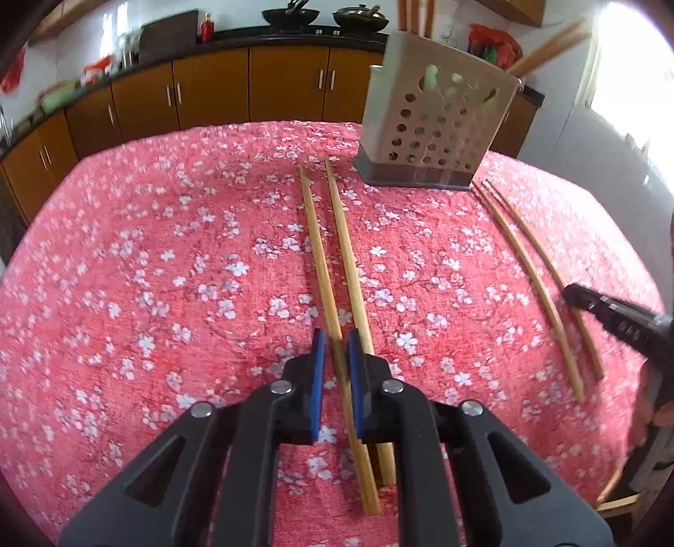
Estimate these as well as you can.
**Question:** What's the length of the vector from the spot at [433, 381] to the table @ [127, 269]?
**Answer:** approximately 8.0 inches

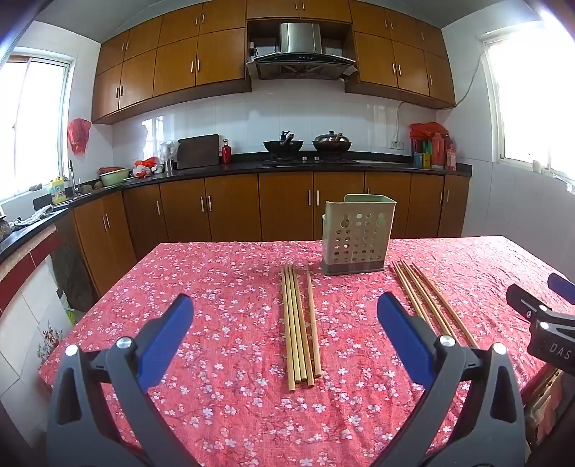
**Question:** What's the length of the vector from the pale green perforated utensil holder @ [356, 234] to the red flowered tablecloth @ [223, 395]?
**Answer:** approximately 12.7 inches

